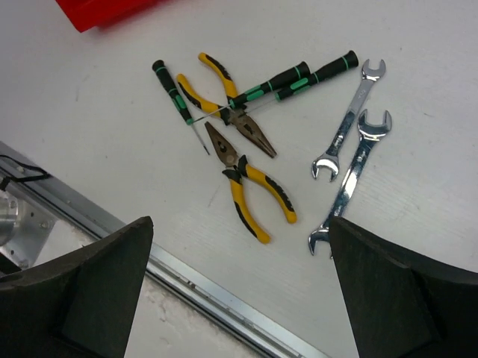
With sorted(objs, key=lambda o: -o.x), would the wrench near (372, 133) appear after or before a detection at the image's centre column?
before
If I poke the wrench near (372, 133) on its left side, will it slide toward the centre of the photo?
no
